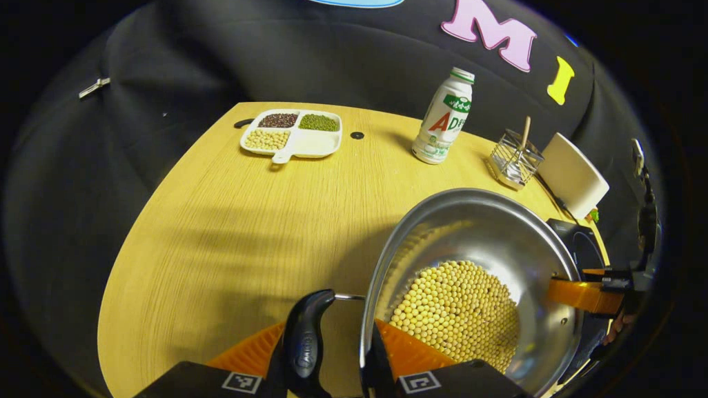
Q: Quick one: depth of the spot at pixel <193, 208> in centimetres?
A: Around 21.4 centimetres.
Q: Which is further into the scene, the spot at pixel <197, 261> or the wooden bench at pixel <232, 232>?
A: The wooden bench at pixel <232, 232> is further away.
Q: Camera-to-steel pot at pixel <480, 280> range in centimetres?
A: The steel pot at pixel <480, 280> sits about 21.1 centimetres away.
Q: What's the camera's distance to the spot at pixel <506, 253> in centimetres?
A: Roughly 22.0 centimetres from the viewpoint.
